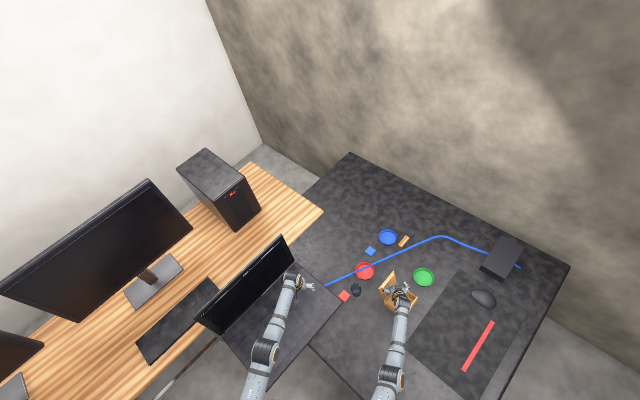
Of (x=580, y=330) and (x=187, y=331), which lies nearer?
(x=187, y=331)

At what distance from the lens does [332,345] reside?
1.64 metres

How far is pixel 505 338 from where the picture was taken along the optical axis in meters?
1.53

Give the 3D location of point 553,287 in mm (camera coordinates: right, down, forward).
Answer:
(1243, 466, 1641)

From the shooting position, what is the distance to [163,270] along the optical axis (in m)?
2.05

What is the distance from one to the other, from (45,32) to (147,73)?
654 mm

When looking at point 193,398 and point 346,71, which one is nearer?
point 346,71

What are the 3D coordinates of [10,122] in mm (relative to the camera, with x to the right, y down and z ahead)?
(-2096, -525, 2089)

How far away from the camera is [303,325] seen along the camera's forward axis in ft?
5.59

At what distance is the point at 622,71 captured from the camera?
1050 millimetres

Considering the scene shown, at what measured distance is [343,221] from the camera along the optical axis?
209.8 cm

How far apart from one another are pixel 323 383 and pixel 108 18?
9.892 ft

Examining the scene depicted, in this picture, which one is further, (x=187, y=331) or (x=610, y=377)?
(x=610, y=377)

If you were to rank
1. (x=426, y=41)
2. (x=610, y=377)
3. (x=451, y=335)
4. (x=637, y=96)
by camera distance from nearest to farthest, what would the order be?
(x=637, y=96)
(x=426, y=41)
(x=451, y=335)
(x=610, y=377)

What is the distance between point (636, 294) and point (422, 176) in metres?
1.25

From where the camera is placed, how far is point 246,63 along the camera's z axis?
2.82m

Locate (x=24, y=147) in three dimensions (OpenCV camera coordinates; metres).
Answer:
(-2.113, -0.375, 2.205)

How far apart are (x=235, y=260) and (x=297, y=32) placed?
157.0 cm

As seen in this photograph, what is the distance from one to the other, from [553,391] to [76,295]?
9.475 feet

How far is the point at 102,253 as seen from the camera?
5.357ft

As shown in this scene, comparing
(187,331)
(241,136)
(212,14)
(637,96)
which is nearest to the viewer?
(637,96)

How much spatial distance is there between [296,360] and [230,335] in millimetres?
787

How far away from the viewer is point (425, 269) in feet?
5.86
